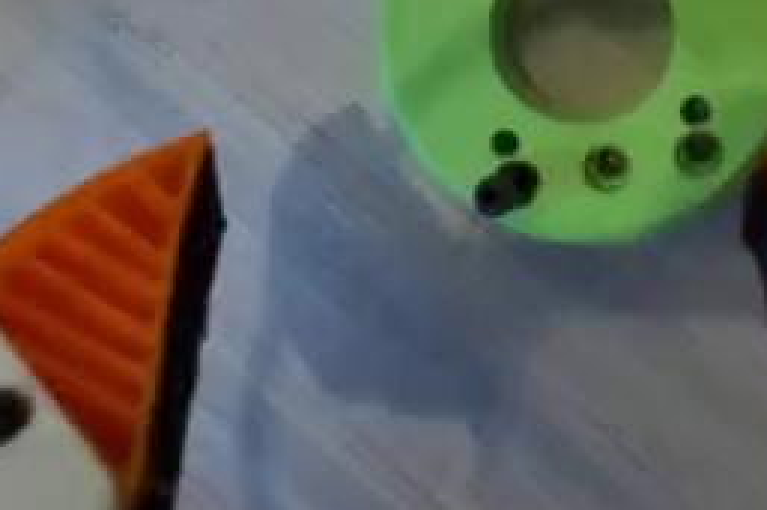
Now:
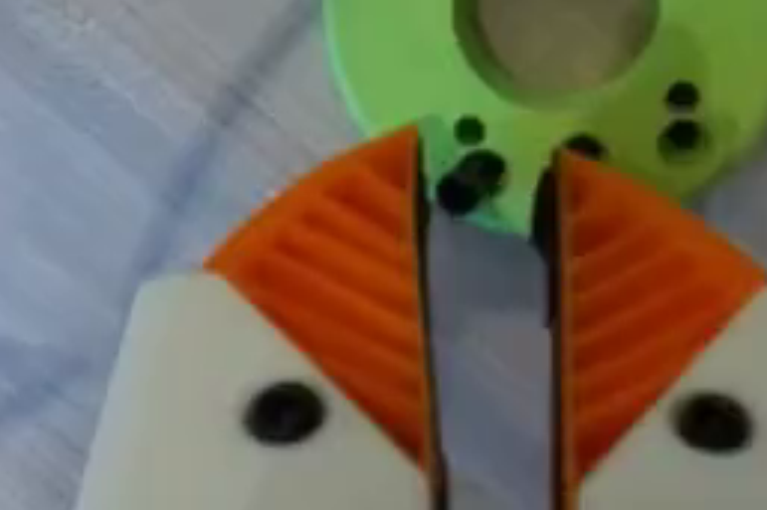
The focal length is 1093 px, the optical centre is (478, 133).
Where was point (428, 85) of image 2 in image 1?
[467, 102]
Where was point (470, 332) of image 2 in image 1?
[511, 336]
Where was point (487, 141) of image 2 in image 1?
[522, 153]
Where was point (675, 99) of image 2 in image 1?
[690, 113]
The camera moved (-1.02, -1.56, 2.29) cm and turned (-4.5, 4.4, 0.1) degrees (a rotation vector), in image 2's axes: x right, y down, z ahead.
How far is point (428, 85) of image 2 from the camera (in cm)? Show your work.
Match in image 1: (467, 102)
Lens distortion: small
Corrected for the turn = (467, 102) rotated by (4.5, -4.4, -0.1) degrees = (382, 15)
Parallax in y = 15 - 85 = -70 px
Pixels from centre = 15 - 133 = -118 px
Depth = (focal length × move down - pixels from centre × move ahead) / parallax = (1093 × (-1.56) - (-118) × 2.29) / (-70) = (-1705.08 - (-270.22)) / (-70) = -1434.86 / (-70) = 20.5 cm
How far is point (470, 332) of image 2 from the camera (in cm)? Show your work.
Match in image 1: (511, 336)
Lens distortion: small
Corrected for the turn = (511, 336) rotated by (4.5, -4.4, -0.1) degrees = (427, 248)
Parallax in y = 248 - 332 = -84 px
Pixels from centre = 248 - 133 = 115 px
Depth = (focal length × move down - pixels from centre × move ahead) / parallax = (1093 × (-1.56) - 115 × 2.29) / (-84) = (-1705.08 - 263.35) / (-84) = -1968.43 / (-84) = 23.4 cm
